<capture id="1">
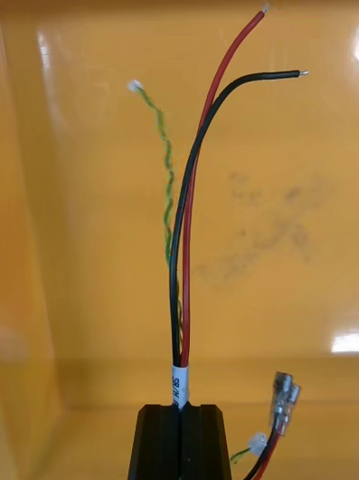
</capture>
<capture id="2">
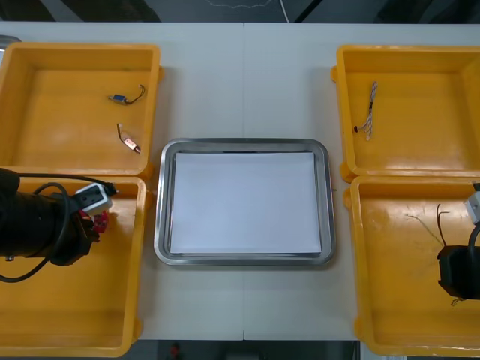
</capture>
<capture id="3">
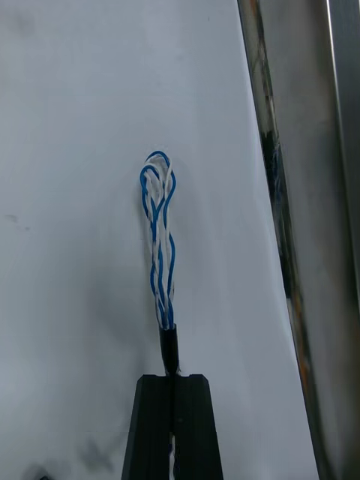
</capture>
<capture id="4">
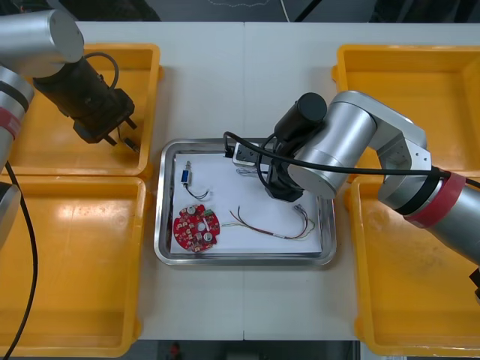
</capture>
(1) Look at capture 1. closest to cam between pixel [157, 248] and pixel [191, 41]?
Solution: Pretty sure it's pixel [191, 41].
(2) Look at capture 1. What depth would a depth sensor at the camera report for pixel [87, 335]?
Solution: Pixel [87, 335] sits about 24.6 cm away.
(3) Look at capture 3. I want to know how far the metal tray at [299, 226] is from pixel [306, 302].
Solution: About 3.2 cm, straight-line.
